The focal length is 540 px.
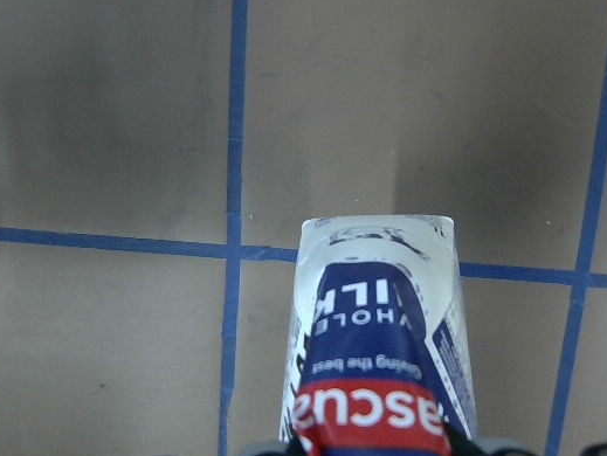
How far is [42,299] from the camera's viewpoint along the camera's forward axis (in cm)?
39.7

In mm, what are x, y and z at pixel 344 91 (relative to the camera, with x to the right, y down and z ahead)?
(26, -88, 347)

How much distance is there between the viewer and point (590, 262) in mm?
356

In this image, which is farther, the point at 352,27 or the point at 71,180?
the point at 71,180

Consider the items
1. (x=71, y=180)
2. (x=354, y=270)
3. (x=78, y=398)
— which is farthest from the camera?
(x=78, y=398)

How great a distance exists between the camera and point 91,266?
388 millimetres

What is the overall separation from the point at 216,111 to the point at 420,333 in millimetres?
235

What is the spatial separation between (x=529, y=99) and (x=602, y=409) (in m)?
0.226

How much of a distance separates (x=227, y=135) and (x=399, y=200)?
0.401 ft

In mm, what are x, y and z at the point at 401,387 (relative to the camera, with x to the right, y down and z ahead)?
(23, 38, 129)

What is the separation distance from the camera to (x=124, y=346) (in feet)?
1.309

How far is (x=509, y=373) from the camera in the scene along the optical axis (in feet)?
1.240

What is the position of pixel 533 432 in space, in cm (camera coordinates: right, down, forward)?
(16.6, 14.7, 38.6)

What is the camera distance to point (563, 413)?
38.1 centimetres

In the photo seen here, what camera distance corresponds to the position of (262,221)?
1.214 ft

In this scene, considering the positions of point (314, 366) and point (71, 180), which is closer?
point (314, 366)

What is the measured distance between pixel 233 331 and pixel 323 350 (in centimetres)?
25.3

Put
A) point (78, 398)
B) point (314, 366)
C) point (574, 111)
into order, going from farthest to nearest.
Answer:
1. point (78, 398)
2. point (574, 111)
3. point (314, 366)

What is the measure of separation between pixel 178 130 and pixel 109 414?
0.219 meters

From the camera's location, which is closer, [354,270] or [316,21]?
[354,270]

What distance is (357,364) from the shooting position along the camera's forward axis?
0.135 metres

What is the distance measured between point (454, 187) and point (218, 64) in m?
0.174

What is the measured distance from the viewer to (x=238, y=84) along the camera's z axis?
1.154 ft
